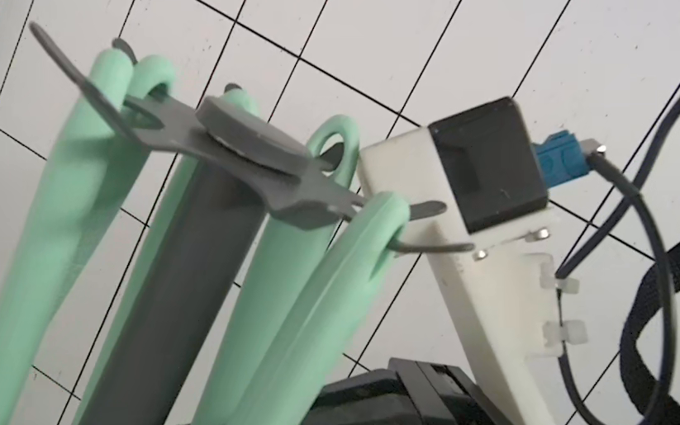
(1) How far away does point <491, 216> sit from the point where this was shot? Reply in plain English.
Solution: About 0.158 meters.
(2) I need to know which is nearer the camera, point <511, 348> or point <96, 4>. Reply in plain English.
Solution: The nearer one is point <511, 348>.
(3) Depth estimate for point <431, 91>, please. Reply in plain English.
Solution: The camera is 0.397 meters from point <431, 91>.
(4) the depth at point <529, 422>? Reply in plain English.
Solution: Close to 0.156 meters.
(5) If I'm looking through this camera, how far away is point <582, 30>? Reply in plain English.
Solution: Roughly 0.384 meters from the viewpoint.
